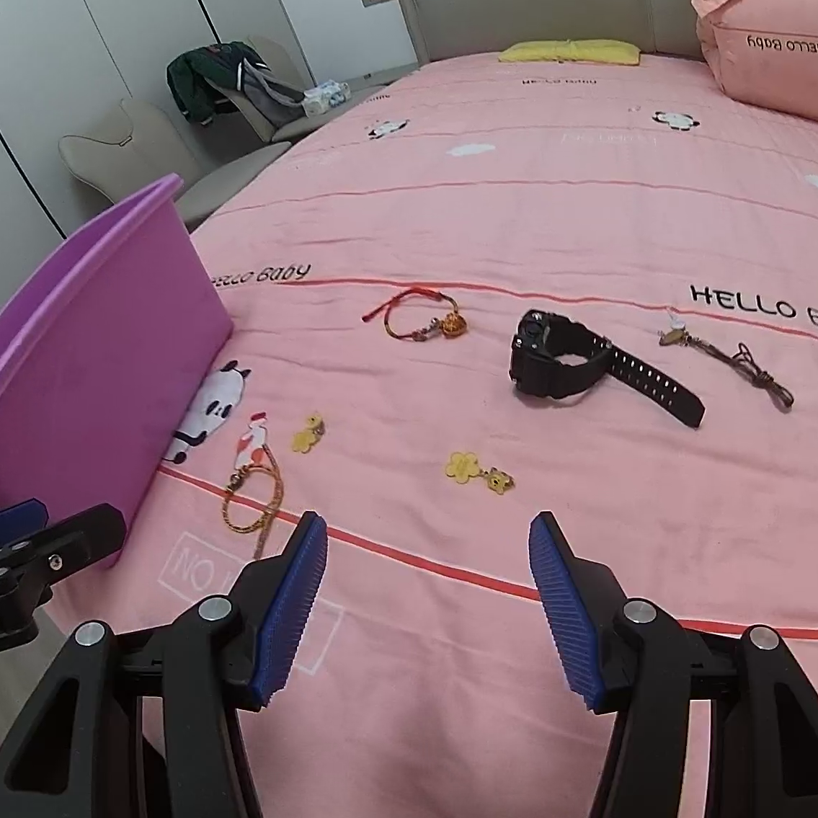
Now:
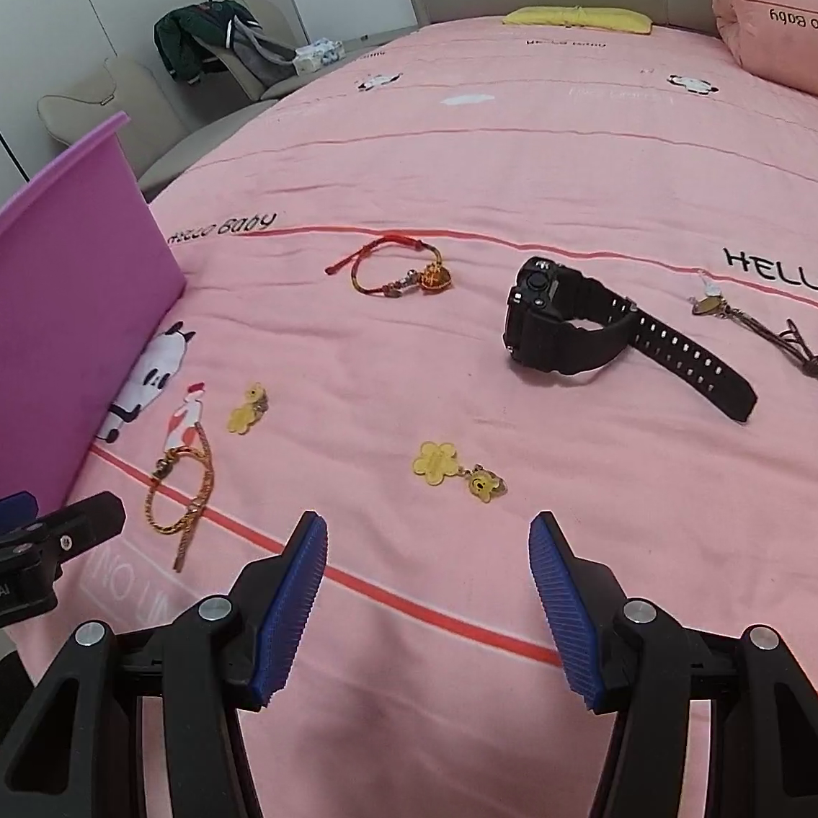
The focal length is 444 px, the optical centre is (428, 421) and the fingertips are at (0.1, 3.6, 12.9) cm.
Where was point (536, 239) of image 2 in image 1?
[535, 288]
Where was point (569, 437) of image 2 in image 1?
[561, 445]
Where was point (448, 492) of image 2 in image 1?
[472, 487]
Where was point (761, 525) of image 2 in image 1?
[711, 503]
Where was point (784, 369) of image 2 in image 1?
[736, 384]
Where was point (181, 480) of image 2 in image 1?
[254, 490]
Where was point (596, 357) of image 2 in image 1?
[580, 384]
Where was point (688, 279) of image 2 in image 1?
[658, 316]
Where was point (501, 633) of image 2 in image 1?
[515, 585]
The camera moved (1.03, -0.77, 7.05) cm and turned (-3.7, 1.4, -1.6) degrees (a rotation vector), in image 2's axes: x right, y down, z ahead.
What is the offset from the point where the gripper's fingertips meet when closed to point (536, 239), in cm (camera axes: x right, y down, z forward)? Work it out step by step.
In image 1: (535, 288)
Lens distortion: too large to triangulate
Estimated depth ≈ 28.8 cm
Right of the camera ≈ 7.7 cm
Down from the camera ≈ -12.8 cm
From the fingertips = (right, down, depth) - fingertips = (7.7, -12.8, 28.8) - (0.1, 3.6, 12.9) = (7.6, -16.4, 15.9) cm
Between the fingers? no
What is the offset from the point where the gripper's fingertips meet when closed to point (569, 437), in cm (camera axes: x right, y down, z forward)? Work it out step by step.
In image 1: (561, 445)
Lens distortion: small
With the camera's turn undone = (561, 445) rotated by (3.7, -1.4, 1.6) degrees = (549, 420)
Shift in x = 549 - 569 = -20 px
Pixels from centre = 549 - 428 = 121 px
Depth = (focal length · move right - pixels from centre · move ahead) / shift = (444 · 1.03 - 121 · 7.05) / (-20) = (457.32 - 853.05) / (-20) = -395.73 / (-20) = 19.8 cm
Right of the camera ≈ 6.5 cm
Down from the camera ≈ 0.8 cm
From the fingertips = (right, down, depth) - fingertips = (6.5, 0.8, 19.8) - (0.1, 3.6, 12.9) = (6.4, -2.8, 6.9) cm
Between the fingers? no
